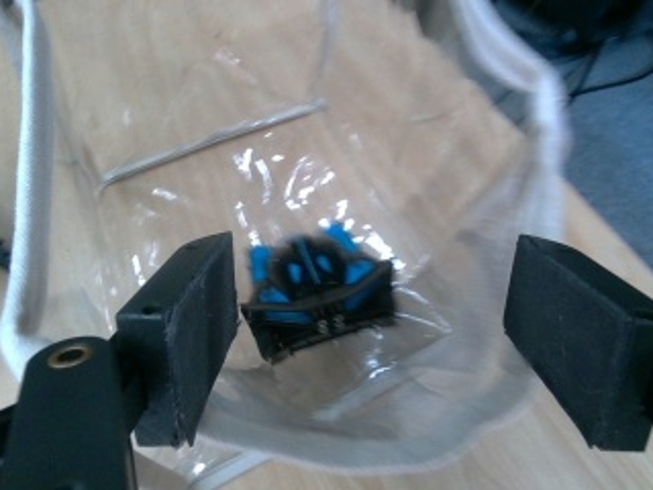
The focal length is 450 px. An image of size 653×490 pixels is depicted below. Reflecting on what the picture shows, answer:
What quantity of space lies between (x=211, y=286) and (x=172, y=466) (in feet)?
0.696

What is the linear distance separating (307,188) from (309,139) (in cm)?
5.4

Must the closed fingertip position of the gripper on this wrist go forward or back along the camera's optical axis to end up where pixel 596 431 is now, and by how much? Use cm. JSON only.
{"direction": "back", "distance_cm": 3.8}

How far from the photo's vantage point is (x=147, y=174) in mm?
359

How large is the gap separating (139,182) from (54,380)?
32.3cm

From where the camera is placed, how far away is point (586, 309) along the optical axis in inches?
2.99

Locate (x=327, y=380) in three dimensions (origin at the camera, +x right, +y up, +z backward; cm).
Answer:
(0.1, -8.4, -27.6)

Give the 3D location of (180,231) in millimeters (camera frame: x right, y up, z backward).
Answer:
(-109, 10, -332)

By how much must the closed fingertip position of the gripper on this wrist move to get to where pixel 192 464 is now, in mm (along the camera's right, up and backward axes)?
(-85, -119, -139)

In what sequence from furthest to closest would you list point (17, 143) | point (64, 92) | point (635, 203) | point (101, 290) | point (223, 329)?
point (635, 203)
point (64, 92)
point (17, 143)
point (101, 290)
point (223, 329)

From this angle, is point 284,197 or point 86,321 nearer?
point 86,321

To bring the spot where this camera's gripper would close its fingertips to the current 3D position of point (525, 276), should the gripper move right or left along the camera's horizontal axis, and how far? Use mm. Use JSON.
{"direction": "right", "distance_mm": 34}

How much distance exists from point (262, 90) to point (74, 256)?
21.7 cm

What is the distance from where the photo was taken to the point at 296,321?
0.867ft

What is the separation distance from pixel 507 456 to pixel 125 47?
1.579ft

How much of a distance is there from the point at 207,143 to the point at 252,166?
1.79 inches

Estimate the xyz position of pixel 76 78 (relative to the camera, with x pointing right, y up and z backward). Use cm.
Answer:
(-23.6, 15.8, -41.8)

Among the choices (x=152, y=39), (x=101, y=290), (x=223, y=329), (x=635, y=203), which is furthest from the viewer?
(x=635, y=203)

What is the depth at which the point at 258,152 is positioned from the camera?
0.374 m

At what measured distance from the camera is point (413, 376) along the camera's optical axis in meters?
0.275

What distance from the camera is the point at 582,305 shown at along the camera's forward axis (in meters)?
0.077

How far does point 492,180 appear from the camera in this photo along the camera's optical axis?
1.193 ft

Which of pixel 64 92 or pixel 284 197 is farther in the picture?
pixel 64 92

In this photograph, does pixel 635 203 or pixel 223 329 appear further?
pixel 635 203

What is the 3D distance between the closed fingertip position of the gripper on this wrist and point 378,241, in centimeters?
22.1

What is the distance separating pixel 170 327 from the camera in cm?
6.9

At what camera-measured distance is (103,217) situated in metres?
0.337
